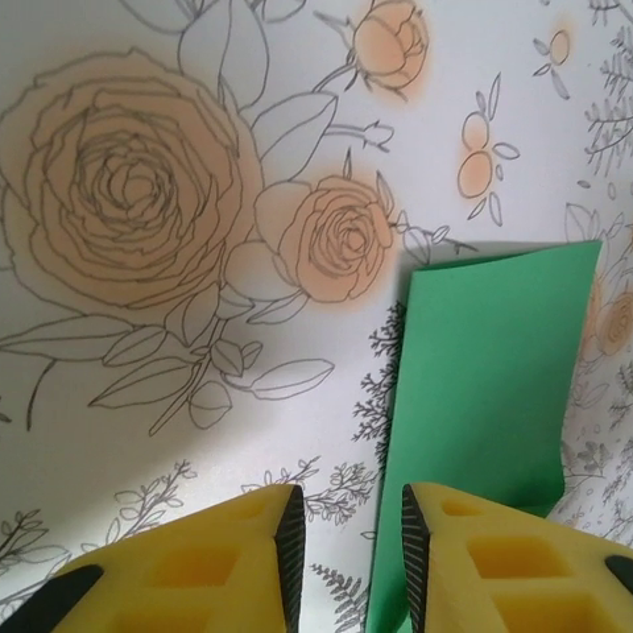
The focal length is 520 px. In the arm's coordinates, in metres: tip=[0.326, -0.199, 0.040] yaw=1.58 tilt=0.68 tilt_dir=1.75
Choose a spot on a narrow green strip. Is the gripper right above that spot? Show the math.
Narrow green strip: pixel (485, 377)
Spot straight below the gripper: (278, 444)
Gap right in the picture ≈ 0.071 m
Gap up in the picture ≈ -0.006 m (measured parallel to the ground, though from here the point appears above the landing spot)
Picture right, in the arm's axes = (cos(yaw), sin(yaw)) = (cos(1.58), sin(1.58)) = (-0.009, 1.000)
Picture up, in the arm's axes = (-sin(yaw), cos(yaw)) = (-1.000, -0.009)
Move = gap right * picture right + gap up * picture up = 0.071 * (-0.009, 1.000) + (-0.006) * (-1.000, -0.009) = (0.005, 0.071) m
Target = tip + move = (0.326, -0.199) + (0.005, 0.071) = (0.331, -0.128) m
Distance to move = sqrt(0.005^2 + 0.071^2) = 0.071 m
Lined up (within 0.02 m)? 0.071 >= 0.02, so no
